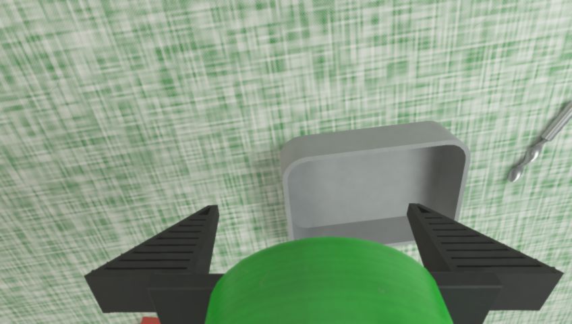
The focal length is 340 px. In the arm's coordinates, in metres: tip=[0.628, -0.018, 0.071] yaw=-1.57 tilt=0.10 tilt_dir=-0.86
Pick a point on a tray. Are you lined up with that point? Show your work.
Tray: at (372, 180)
Where the gripper would land: (289, 108)
Error right in the picture ≈ 0.070 m
Error up in the picture ≈ -0.067 m
Picture right, in the arm's axes = (cos(yaw), sin(yaw)) = (cos(-1.57), sin(-1.57)) = (0.001, -1.000)
Picture up, in the arm's axes = (-sin(yaw), cos(yaw)) = (1.000, 0.001)
Move = error right × picture right + error up × picture up = 0.070 × (0.001, -1.000) + (-0.067) × (1.000, 0.001) = (-0.067, -0.070) m
Goal = tip + move = (0.628, -0.018) + (-0.067, -0.070) = (0.561, -0.088) m
Distance to move = √((-0.067)² + (-0.070)²) = 0.097 m
Lined up (within 0.02 m)? 0.097 ≥ 0.02, so no
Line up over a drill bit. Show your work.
Drill bit: at (545, 138)
Where the gripper would land: (289, 108)
Error right in the picture ≈ 0.210 m
Error up in the picture ≈ -0.033 m
Picture right, in the arm's axes = (cos(yaw), sin(yaw)) = (cos(-1.57), sin(-1.57)) = (0.001, -1.000)
Picture up, in the arm's axes = (-sin(yaw), cos(yaw)) = (1.000, 0.001)
Move = error right × picture right + error up × picture up = 0.210 × (0.001, -1.000) + (-0.033) × (1.000, 0.001) = (-0.033, -0.210) m
Goal = tip + move = (0.628, -0.018) + (-0.033, -0.210) = (0.595, -0.228) m
Distance to move = √((-0.033)² + (-0.210)²) = 0.213 m
Lined up before the move (within 0.02 m)? 0.213 ≥ 0.02, so no
